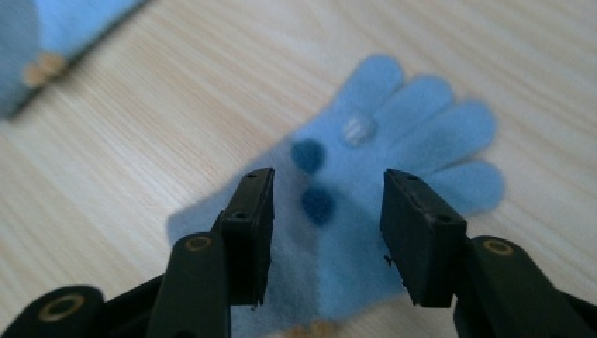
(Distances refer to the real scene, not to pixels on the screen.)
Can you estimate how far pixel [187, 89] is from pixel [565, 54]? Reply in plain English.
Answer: Straight-line distance, pixel [565, 54] to pixel [187, 89]: 15.9 cm.
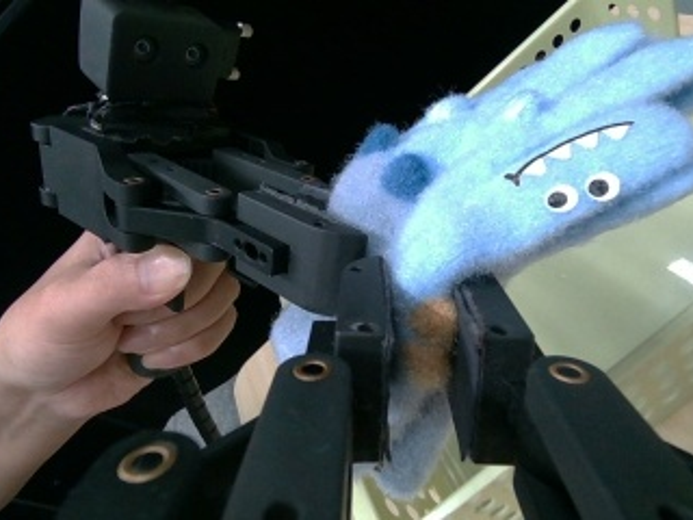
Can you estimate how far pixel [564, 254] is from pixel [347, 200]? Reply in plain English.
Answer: Straight-line distance, pixel [347, 200] to pixel [564, 254]: 22.8 cm.
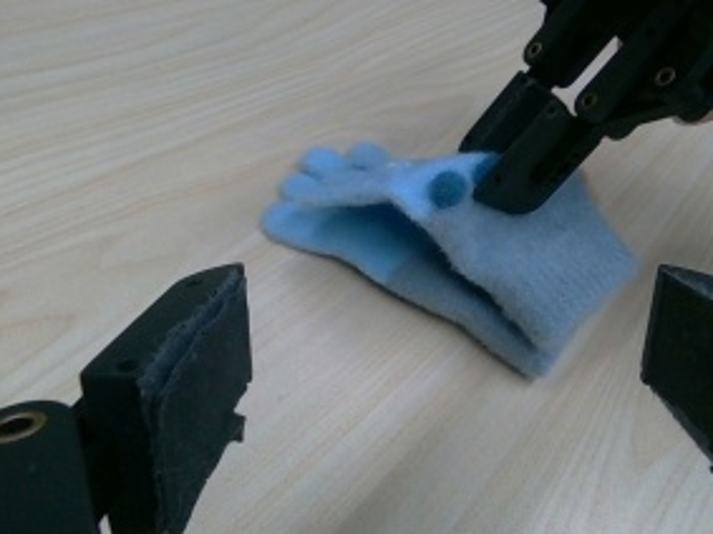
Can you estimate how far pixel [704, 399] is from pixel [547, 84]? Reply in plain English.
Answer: Straight-line distance, pixel [547, 84] to pixel [704, 399]: 13.8 cm.
